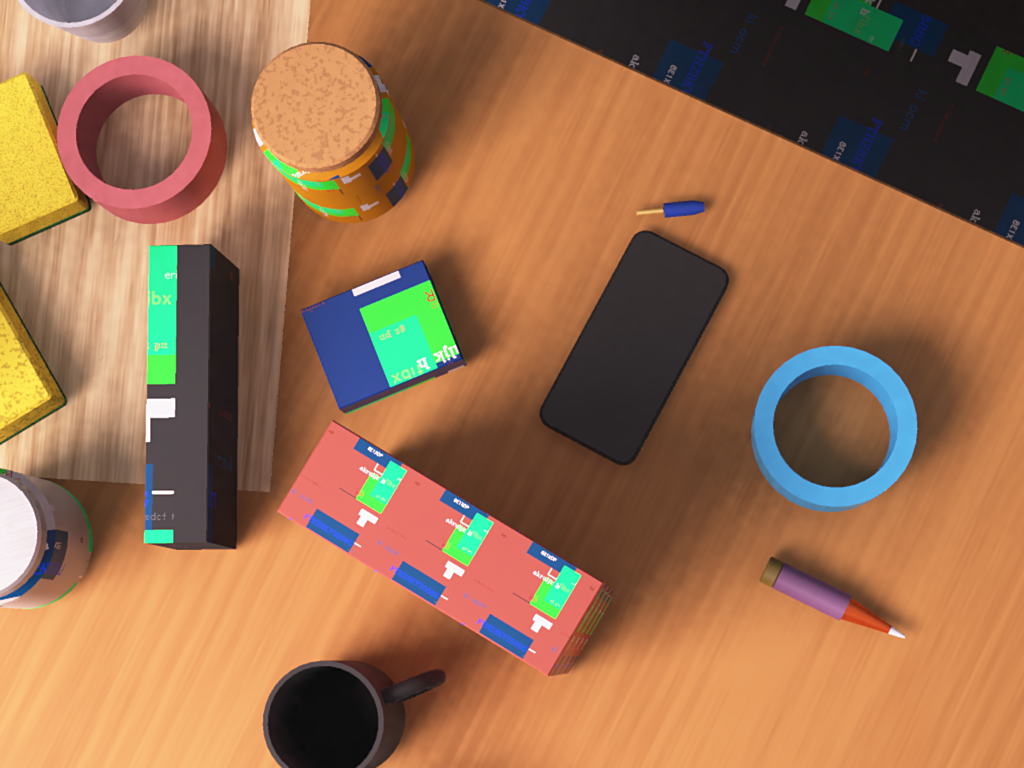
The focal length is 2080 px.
* **estimated depth of the box at column 192, row 398:** 4.2 ft
* **depth of the mug at column 339, row 714:** 4.3 ft
* **the marker at column 821, row 596 depth:** 4.2 ft
* **the plug at column 675, row 209 depth estimate:** 4.4 ft
